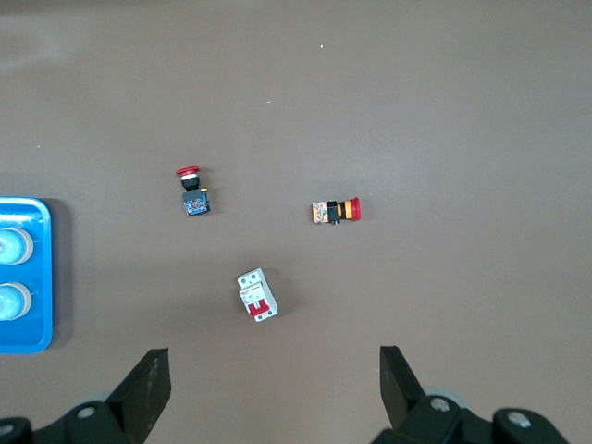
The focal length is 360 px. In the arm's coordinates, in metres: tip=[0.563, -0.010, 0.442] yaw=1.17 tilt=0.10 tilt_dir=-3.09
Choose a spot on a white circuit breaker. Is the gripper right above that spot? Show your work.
White circuit breaker: pixel (260, 302)
Where the gripper would land: (301, 252)
Error right in the image ≈ -0.061 m
Error up in the image ≈ -0.071 m
Image right, in the arm's axes = (cos(yaw), sin(yaw)) = (cos(1.17), sin(1.17)) = (0.390, 0.921)
Image up, in the arm's axes = (-sin(yaw), cos(yaw)) = (-0.921, 0.390)
Move = error right × image right + error up × image up = -0.061 × (0.390, 0.921) + (-0.071) × (-0.921, 0.390) = (0.042, -0.084) m
New position = tip + move = (0.563, -0.010) + (0.042, -0.084) = (0.605, -0.094) m
Length of the move = √(0.042² + (-0.084)²) = 0.094 m
Lined up (within 0.02 m)? 0.094 ≥ 0.02, so no
